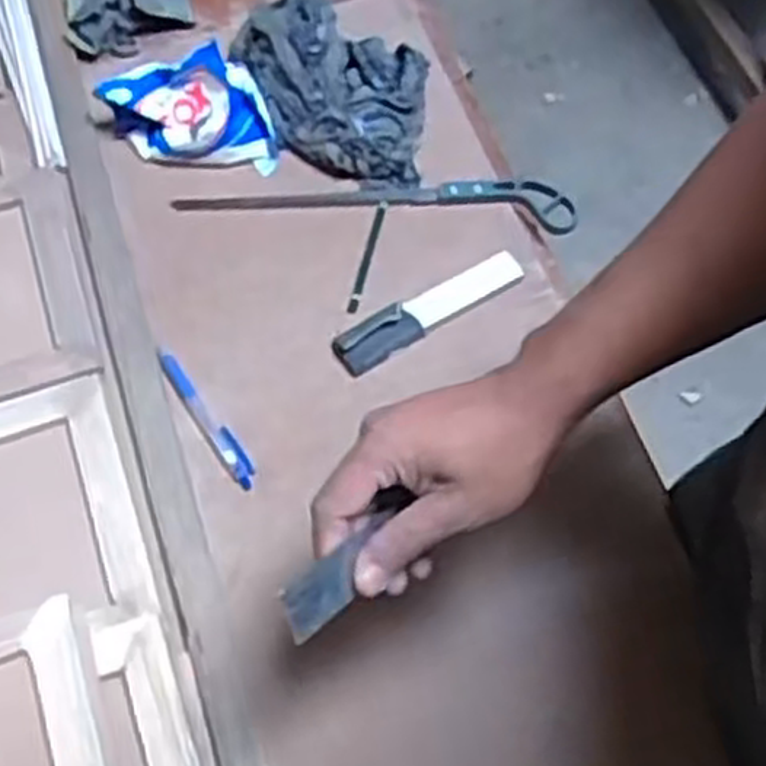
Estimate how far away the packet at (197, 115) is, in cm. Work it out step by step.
Opposite edges: (94, 98), (264, 98)
Real size across the line of sight ≈ 14.3 cm
Apparent size = 264 − 94 = 170 px
Focal length ≈ 1070 px
Depth = focal length × real size / apparent size = 1070 × 14.3 / 170 = 90.0 cm
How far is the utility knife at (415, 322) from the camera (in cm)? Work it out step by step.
Opposite edges: (339, 361), (514, 257)
Real size across the line of sight ≈ 15.9 cm
Apparent size = √((514 − 339)² + (361 − 257)²) = 204 px
Depth = focal length × real size / apparent size = 1070 × 15.9 / 204 = 83.4 cm
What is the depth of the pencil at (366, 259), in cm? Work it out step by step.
Opposite edges: (383, 204), (350, 314)
Real size across the line of sight ≈ 9.4 cm
Apparent size = √((383 − 350)² + (314 − 204)²) = 115 px
Depth = focal length × real size / apparent size = 1070 × 9.4 / 115 = 87.5 cm
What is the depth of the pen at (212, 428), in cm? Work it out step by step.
Opposite edges: (161, 349), (252, 486)
Real size across the line of sight ≈ 12.3 cm
Apparent size = √((252 − 161)² + (486 − 349)²) = 164 px
Depth = focal length × real size / apparent size = 1070 × 12.3 / 164 = 80.2 cm
